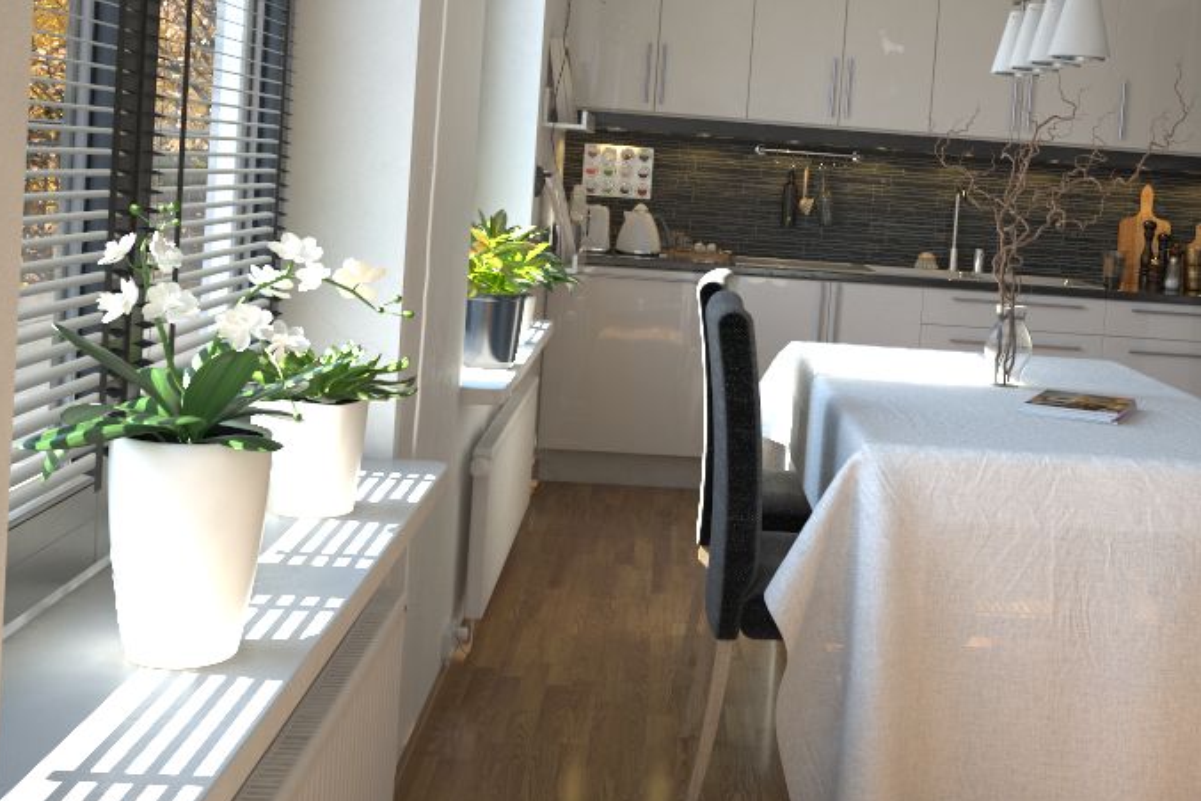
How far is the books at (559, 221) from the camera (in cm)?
539.4
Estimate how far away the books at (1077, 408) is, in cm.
330.7
